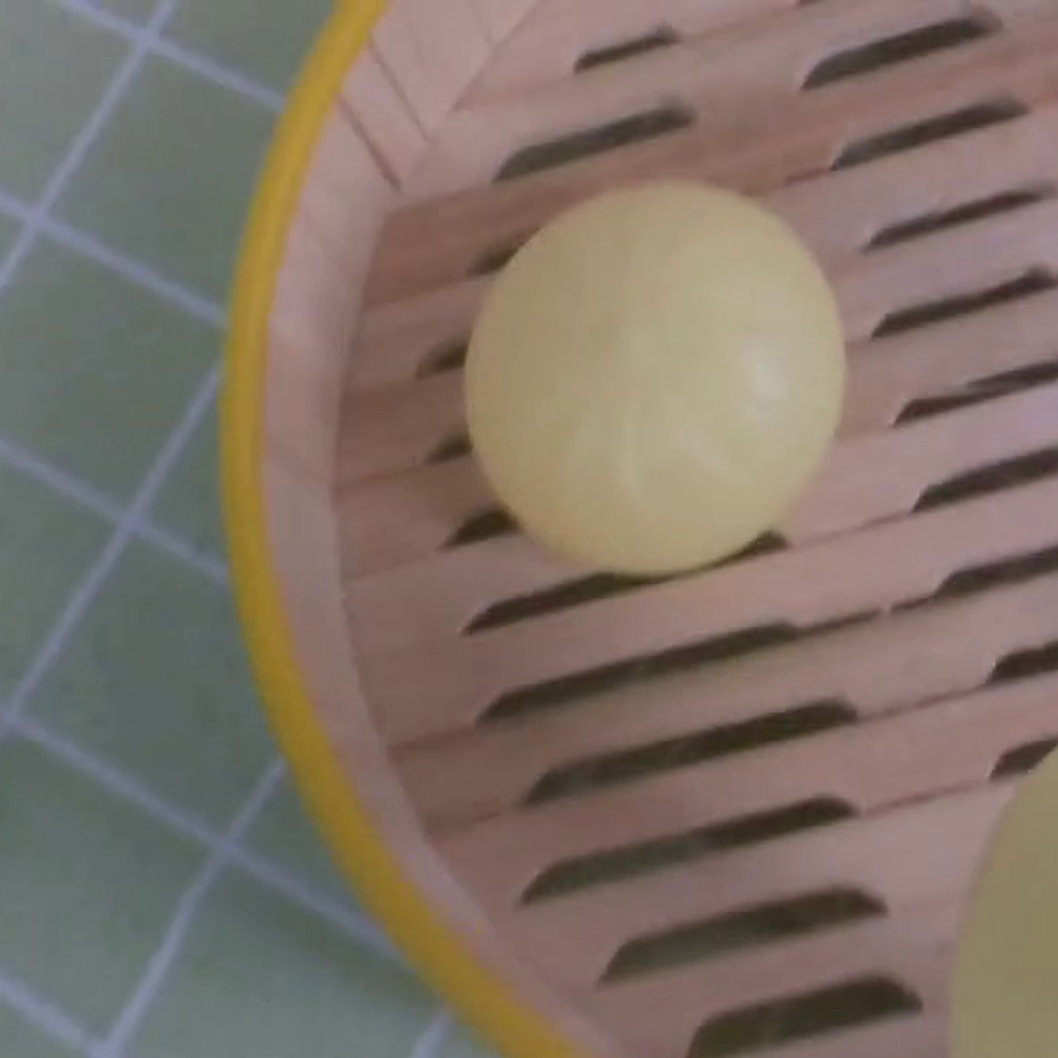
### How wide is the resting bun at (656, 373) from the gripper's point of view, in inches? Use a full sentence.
From the image, the width of the resting bun at (656, 373) is estimated at 2.3 in.

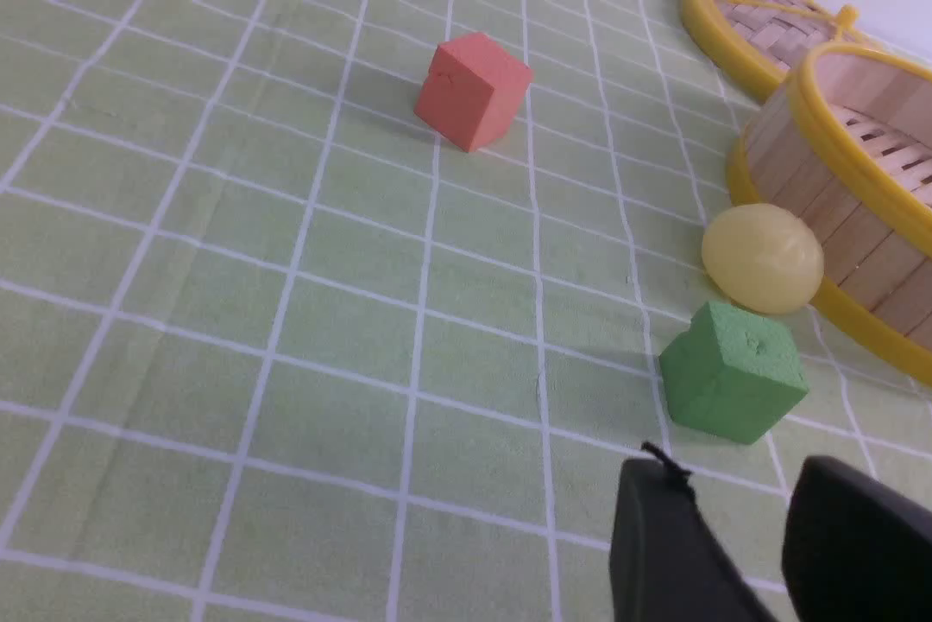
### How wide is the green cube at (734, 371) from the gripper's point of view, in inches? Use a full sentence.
From the image, the width of the green cube at (734, 371) is estimated at 2.0 in.

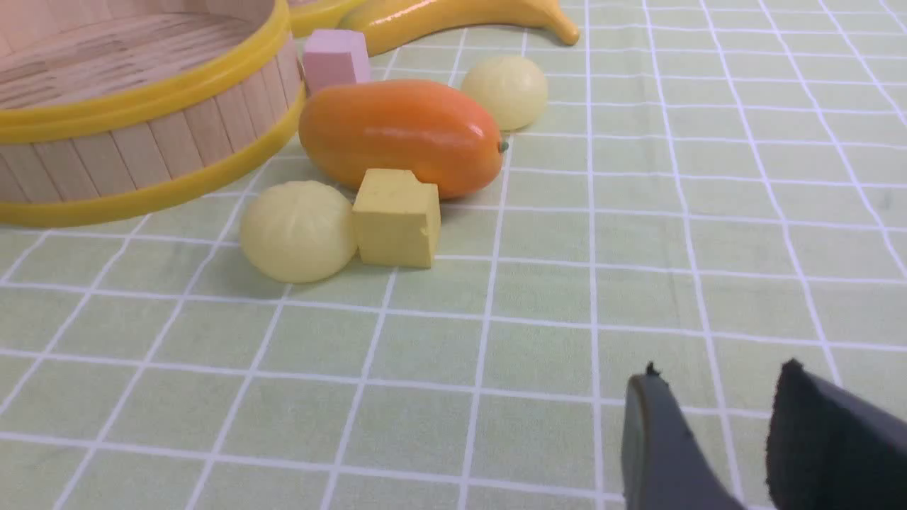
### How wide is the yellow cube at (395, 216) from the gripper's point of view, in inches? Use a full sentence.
From the image, the width of the yellow cube at (395, 216) is estimated at 1.7 in.

